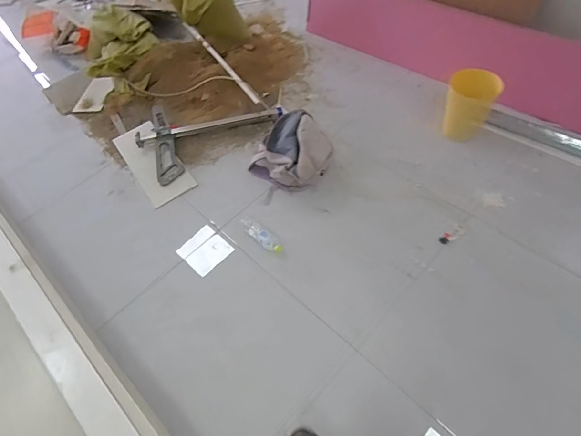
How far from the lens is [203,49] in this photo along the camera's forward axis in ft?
6.312

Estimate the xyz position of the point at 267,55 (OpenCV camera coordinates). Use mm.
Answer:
(-120, -846, 1950)

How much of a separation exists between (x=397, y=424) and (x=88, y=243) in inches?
52.16

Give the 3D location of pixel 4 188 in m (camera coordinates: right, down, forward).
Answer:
(-1.307, -0.136, 1.713)

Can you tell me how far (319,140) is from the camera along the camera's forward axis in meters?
1.527

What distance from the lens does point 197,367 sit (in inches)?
52.42

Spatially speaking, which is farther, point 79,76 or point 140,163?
point 79,76

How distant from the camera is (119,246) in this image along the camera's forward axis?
155.7 cm

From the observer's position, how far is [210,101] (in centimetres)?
188.3

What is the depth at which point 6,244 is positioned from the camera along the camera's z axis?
4.583 ft

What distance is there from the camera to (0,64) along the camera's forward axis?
2232 mm

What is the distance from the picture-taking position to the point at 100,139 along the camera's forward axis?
181.4 centimetres

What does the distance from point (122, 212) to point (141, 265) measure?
254 mm

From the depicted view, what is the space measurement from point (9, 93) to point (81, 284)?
4.830 ft

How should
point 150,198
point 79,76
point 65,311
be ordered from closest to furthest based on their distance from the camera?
point 65,311 < point 150,198 < point 79,76

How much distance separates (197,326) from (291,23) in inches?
72.34

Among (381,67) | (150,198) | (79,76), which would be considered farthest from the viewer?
(79,76)

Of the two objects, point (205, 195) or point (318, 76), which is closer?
point (205, 195)

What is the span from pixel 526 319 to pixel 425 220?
0.507 meters

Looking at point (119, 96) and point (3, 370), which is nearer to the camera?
point (3, 370)

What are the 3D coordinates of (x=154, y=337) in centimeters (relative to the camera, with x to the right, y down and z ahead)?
(-49.0, 42.8, 135.1)

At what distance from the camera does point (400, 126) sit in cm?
171.3

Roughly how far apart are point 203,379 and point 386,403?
0.624 metres
